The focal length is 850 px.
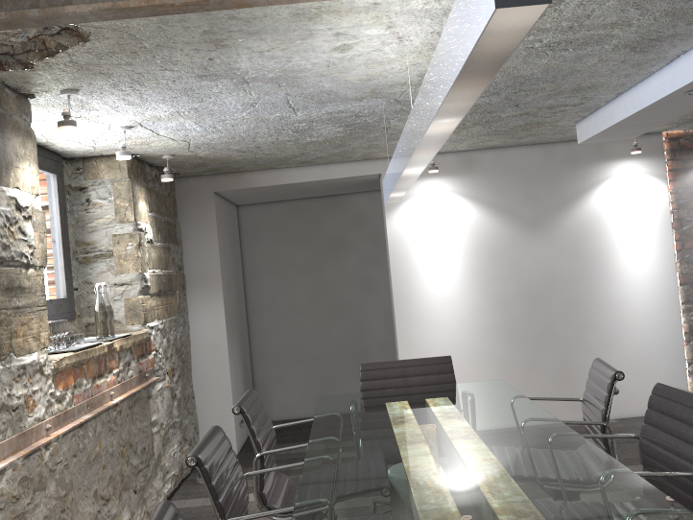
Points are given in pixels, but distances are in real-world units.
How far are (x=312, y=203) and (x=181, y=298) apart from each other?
199cm

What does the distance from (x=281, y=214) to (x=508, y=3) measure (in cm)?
685

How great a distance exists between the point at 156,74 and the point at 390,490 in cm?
190

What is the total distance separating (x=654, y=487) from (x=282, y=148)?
385 cm

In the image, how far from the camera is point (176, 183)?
21.4 ft

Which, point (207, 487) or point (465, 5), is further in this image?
point (207, 487)

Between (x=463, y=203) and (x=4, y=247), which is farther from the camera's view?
(x=463, y=203)

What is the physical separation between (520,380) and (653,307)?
1158 millimetres

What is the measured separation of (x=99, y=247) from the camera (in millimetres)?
5150

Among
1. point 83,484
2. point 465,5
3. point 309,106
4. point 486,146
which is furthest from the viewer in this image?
point 486,146

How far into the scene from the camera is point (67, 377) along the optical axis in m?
3.62

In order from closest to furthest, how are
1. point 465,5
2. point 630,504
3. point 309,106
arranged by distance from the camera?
point 465,5
point 630,504
point 309,106

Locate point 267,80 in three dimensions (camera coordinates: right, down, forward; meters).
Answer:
(-0.34, -0.76, 3.60)

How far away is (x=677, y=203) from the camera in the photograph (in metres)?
6.36

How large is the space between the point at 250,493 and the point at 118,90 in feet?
9.13

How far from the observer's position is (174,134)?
15.4ft

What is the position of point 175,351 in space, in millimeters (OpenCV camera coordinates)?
(-1179, 630, 5866)

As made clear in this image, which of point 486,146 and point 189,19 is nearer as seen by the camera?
point 189,19

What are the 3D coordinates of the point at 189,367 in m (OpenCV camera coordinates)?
(-1.17, 0.81, 6.38)

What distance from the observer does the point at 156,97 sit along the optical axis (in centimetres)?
373

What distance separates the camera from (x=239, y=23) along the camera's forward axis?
2.77 m

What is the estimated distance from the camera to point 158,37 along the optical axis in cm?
285

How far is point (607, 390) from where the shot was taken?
129 inches
